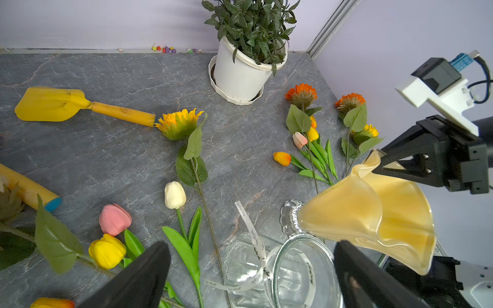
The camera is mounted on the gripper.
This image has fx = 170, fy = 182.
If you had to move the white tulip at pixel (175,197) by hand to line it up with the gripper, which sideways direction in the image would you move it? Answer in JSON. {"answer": "right"}
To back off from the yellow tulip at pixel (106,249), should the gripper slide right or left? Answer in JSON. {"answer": "right"}
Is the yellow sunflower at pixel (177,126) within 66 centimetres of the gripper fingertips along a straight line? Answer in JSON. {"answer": true}
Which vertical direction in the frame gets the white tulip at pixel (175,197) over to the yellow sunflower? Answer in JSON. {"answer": "up"}
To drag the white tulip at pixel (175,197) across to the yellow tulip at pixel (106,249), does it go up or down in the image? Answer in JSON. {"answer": "down"}
